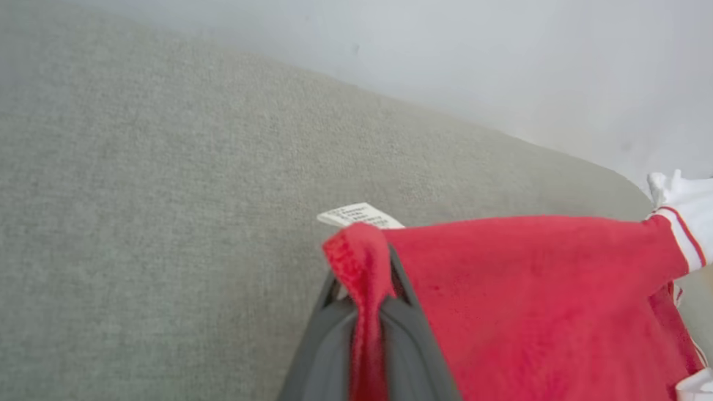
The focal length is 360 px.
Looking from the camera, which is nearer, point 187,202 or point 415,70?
point 187,202

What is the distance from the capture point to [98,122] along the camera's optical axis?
158 millimetres

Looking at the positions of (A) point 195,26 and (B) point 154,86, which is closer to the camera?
(B) point 154,86

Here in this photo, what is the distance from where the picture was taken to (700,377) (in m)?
0.24

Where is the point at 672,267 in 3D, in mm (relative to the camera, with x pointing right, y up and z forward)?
(220, -47, 244)

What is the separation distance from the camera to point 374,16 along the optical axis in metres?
0.48

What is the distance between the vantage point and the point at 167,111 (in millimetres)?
179

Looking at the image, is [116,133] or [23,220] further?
[116,133]

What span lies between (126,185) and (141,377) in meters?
0.07

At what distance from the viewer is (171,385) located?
11.4cm

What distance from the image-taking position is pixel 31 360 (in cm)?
10.2

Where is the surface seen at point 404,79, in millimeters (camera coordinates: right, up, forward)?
(77, 196, 582)

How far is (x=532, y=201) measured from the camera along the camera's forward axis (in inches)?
11.45

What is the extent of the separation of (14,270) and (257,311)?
0.261 ft

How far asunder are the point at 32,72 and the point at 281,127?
4.64 inches

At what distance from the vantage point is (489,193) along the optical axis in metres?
0.27

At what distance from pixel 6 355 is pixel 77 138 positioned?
0.287 ft
